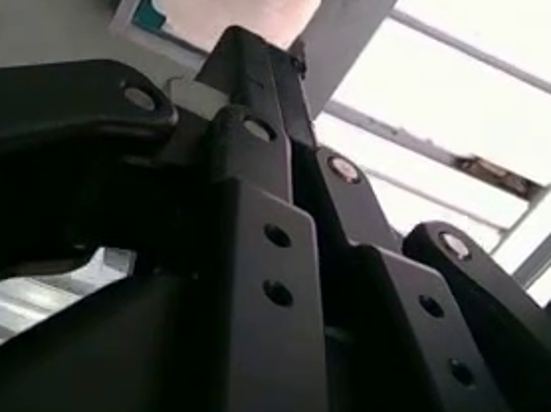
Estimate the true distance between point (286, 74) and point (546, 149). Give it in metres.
0.151m
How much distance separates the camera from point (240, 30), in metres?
0.167m
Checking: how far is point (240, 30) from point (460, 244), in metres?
0.069m
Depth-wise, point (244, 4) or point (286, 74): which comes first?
Point (286, 74)
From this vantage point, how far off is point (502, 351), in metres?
0.112m
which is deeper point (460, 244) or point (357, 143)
Point (357, 143)
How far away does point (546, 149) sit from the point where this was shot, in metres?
0.280m
